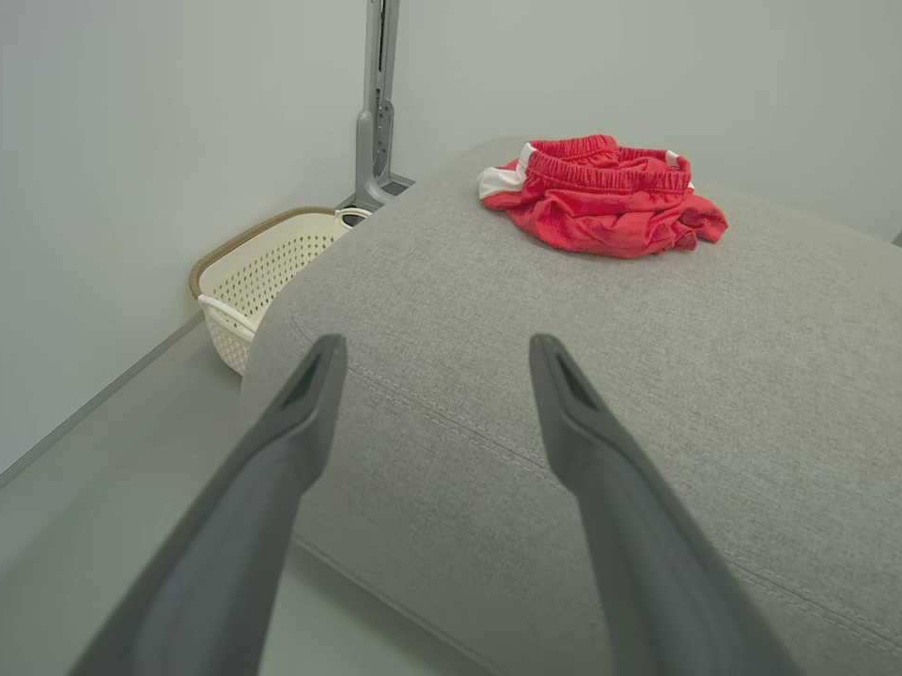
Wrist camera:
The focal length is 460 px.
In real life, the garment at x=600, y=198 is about 207 mm long.
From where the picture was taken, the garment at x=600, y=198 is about 358 mm away.
